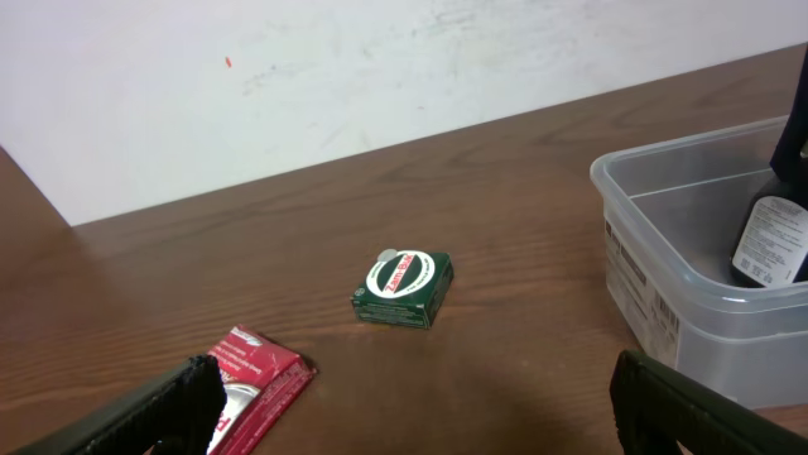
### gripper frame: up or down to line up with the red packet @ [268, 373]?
down

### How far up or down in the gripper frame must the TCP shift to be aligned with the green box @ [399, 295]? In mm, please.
110 mm down

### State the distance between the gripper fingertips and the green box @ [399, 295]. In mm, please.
216 mm

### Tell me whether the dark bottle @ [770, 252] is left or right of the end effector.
right

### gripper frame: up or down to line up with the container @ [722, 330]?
down

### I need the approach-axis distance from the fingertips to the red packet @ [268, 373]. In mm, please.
129 mm

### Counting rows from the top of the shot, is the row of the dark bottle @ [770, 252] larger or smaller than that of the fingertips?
smaller

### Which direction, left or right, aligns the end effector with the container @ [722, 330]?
right

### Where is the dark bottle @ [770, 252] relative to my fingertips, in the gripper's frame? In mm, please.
204 mm right; 39 mm down; 127 mm forward

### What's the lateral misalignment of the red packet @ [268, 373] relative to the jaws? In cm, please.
9.1 cm left

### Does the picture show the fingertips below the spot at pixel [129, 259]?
yes

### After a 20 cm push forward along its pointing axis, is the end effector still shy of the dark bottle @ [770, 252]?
no

